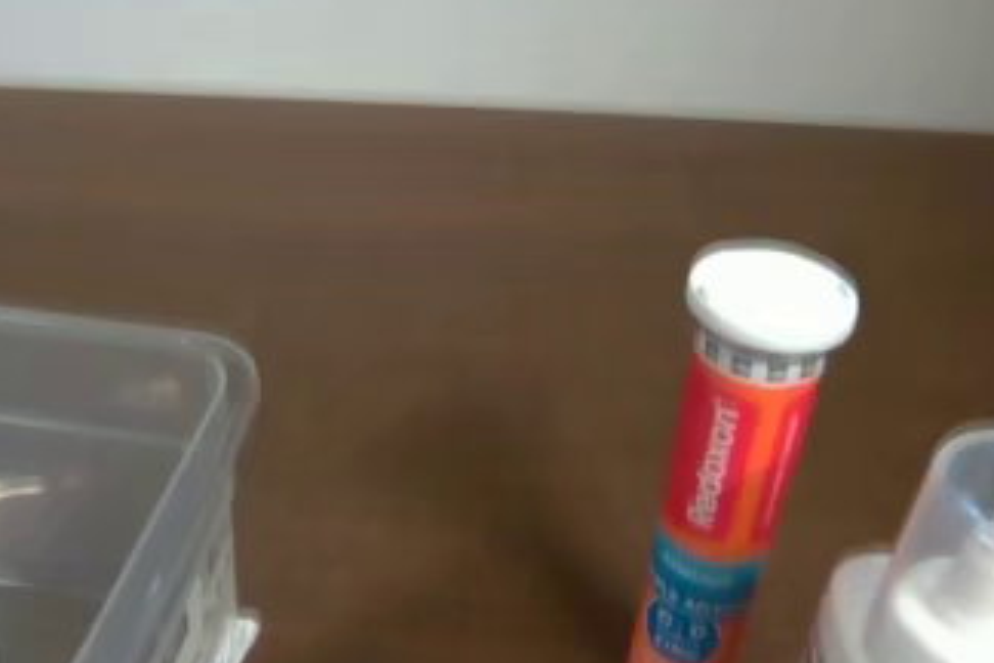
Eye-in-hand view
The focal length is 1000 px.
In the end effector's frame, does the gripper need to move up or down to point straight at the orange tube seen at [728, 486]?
down
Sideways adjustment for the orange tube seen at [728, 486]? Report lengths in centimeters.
5.6 centimeters to the right
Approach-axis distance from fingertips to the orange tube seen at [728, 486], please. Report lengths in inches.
4.1 inches
